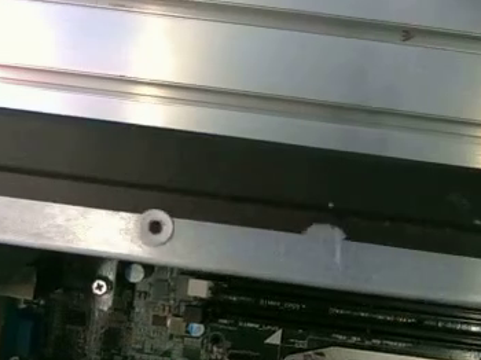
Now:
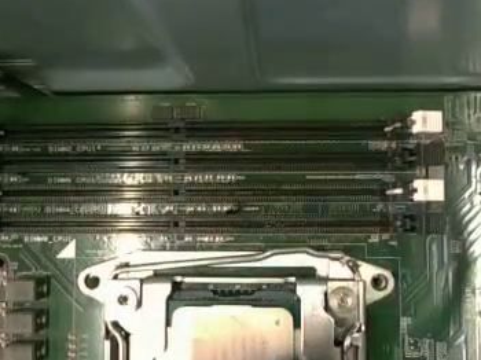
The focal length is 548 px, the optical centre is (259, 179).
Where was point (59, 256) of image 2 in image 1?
[267, 341]
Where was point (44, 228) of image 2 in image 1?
[257, 319]
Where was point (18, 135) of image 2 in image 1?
hidden
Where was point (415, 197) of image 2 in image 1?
out of view
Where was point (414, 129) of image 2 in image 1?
out of view
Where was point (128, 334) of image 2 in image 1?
out of view
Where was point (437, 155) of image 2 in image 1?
out of view
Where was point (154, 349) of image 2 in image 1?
out of view
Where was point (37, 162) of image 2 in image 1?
hidden
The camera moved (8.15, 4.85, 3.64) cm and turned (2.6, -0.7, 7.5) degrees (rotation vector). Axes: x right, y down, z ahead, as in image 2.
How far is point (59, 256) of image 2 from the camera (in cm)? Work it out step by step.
Same point in image 1: (267, 341)
Lens distortion: small
With the camera's turn undone = (267, 341) rotated by (-2.6, 0.7, -7.5) degrees = (297, 366)
Parallax in x = 297 - 59 = 238 px
Pixels from centre = 297 - 259 = 38 px
Depth = (focal length * move right - pixels from centre * move ahead) / parallax = (548 * 8.15 - 38 * 3.64) / 238 = (4466.2 - 138.32) / 238 = 4327.88 / 238 = 18.2 cm
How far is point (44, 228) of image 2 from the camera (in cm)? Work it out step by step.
Same point in image 1: (257, 319)
Lens distortion: small
With the camera's turn undone = (257, 319) rotated by (-2.6, 0.7, -7.5) degrees = (284, 344)
Parallax in x = 284 - 44 = 240 px
Pixels from centre = 284 - 259 = 25 px
Depth = (focal length * move right - pixels from centre * move ahead) / parallax = (548 * 8.15 - 25 * 3.64) / 240 = (4466.2 - 91) / 240 = 4375.2 / 240 = 18.2 cm
